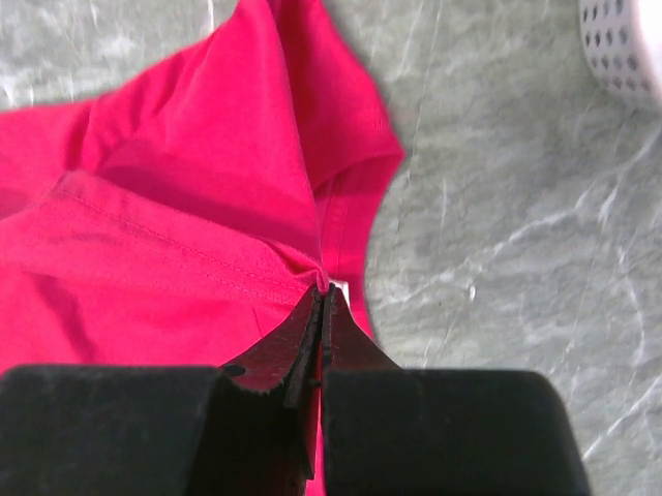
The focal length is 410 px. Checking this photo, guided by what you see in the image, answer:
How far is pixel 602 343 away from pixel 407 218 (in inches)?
6.05

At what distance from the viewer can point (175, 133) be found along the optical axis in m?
0.220

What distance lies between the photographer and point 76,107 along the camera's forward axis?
22.7 cm

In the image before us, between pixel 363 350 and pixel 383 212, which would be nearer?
pixel 363 350

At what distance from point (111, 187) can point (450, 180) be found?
0.619ft

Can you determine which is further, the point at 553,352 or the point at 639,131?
the point at 553,352

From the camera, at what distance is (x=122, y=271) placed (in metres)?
0.227

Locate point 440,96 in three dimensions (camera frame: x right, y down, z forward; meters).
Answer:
(0.056, -0.082, 0.223)

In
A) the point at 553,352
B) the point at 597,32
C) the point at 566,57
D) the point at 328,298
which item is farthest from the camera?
the point at 553,352

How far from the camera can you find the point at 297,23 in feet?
0.686

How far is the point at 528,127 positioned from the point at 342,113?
0.104 m

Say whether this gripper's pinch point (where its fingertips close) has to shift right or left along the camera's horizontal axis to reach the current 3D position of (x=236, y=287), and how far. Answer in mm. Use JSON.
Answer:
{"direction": "left", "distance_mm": 49}

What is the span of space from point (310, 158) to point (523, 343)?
0.179 metres

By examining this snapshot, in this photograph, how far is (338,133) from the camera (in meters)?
0.222

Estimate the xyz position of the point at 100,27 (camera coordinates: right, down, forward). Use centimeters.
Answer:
(-12.9, -11.9, 21.8)

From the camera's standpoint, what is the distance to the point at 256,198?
8.53 inches

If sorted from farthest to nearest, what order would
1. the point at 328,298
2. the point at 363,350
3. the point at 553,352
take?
the point at 553,352 → the point at 328,298 → the point at 363,350

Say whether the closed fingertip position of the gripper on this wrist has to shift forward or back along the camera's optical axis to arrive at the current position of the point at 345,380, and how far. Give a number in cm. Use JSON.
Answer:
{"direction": "back", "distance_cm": 11.6}

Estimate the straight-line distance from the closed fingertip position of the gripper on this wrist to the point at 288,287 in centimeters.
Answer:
5.6

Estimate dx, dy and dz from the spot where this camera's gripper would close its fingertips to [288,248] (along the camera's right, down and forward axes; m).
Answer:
(-0.020, -0.017, 0.052)

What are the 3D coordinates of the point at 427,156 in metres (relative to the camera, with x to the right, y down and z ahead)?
(0.051, -0.051, 0.232)

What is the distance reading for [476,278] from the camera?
25.1cm

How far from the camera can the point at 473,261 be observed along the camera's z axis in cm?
24.8

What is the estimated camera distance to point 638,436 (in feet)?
0.915

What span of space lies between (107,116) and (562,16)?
251 millimetres

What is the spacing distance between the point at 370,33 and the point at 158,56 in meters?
0.117

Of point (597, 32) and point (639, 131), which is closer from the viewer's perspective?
point (597, 32)
